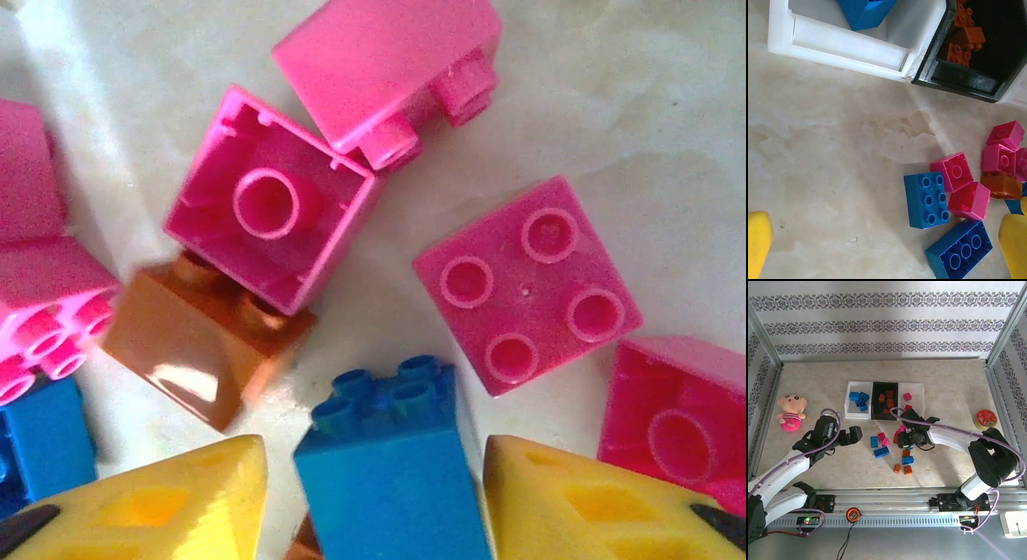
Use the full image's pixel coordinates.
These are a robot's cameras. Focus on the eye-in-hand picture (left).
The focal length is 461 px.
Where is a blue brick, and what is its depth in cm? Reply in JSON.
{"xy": [391, 467], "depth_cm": 8.2}
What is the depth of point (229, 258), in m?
0.089
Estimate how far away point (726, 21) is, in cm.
8.8
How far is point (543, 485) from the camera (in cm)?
6.9
